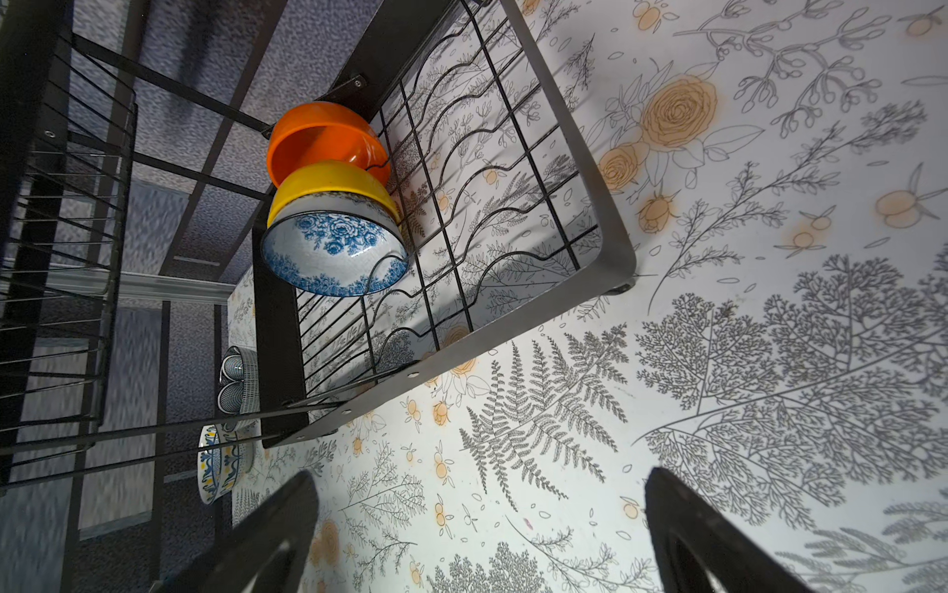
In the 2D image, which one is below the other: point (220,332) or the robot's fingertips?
the robot's fingertips

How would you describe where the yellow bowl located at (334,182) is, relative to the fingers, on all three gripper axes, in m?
left: 0.118, up: 0.047, forward: 0.213

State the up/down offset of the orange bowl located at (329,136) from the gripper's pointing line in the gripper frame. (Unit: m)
up: 0.075

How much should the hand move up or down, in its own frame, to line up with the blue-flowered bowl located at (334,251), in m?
down: 0.023

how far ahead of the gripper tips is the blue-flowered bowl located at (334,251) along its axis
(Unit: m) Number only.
0.261

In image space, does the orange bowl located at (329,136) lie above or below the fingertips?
above

